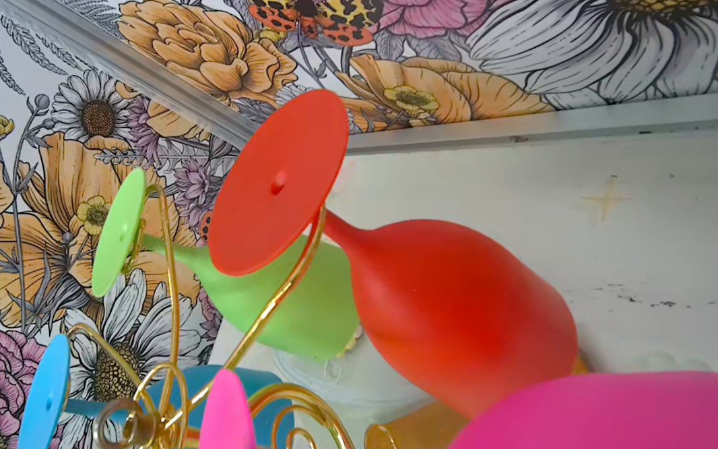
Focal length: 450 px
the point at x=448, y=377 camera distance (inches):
8.6
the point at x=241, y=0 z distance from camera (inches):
18.3
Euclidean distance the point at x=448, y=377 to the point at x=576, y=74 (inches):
13.2
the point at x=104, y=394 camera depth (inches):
26.5
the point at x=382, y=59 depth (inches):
20.0
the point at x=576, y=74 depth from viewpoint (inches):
17.9
